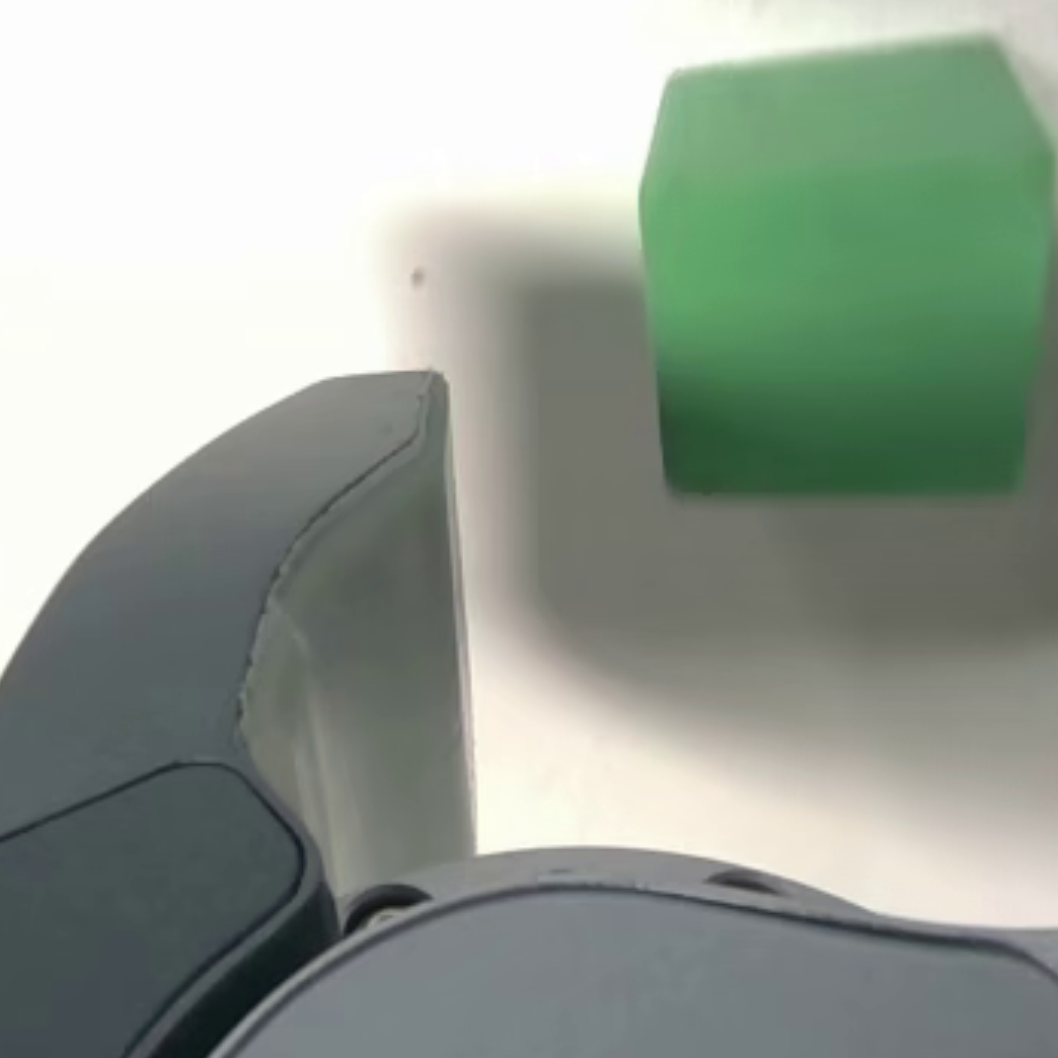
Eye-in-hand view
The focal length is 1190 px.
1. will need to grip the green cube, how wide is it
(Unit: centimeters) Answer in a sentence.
I'd say 3.9 centimeters.
